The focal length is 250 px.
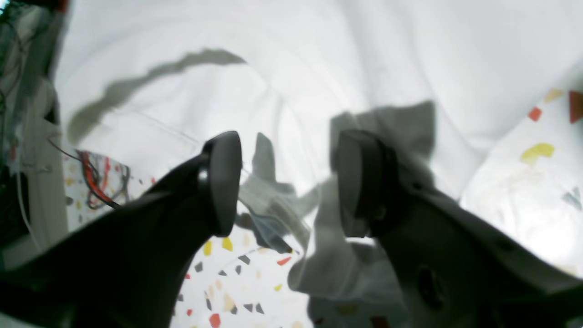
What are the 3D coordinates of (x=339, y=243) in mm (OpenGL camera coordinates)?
(28, -50, -162)

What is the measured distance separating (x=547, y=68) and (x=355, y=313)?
0.553 feet

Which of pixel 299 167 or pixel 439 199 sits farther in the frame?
pixel 299 167

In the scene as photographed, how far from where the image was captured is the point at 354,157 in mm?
88

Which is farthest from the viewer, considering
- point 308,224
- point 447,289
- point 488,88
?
point 308,224

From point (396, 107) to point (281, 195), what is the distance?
9.8cm

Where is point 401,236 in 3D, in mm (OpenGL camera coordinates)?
(34, -22, -79)

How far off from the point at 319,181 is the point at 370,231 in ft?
0.269

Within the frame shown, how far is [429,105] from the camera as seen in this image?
138mm

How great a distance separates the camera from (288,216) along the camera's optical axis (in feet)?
0.601

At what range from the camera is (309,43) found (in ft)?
0.578

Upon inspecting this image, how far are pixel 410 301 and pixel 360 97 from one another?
0.394ft

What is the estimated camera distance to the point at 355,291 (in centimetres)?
15.7

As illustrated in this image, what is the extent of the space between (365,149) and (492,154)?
0.300 feet

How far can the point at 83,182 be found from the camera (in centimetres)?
36.7

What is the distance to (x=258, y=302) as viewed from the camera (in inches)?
7.54

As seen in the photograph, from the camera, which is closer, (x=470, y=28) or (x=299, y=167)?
(x=470, y=28)

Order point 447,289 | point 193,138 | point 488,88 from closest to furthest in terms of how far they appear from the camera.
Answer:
point 447,289 < point 488,88 < point 193,138

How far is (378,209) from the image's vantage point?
83mm

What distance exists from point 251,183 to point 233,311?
0.358ft

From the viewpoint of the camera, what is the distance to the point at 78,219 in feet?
1.210

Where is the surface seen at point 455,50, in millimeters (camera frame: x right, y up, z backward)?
(85, 62, -132)

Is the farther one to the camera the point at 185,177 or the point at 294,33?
the point at 294,33
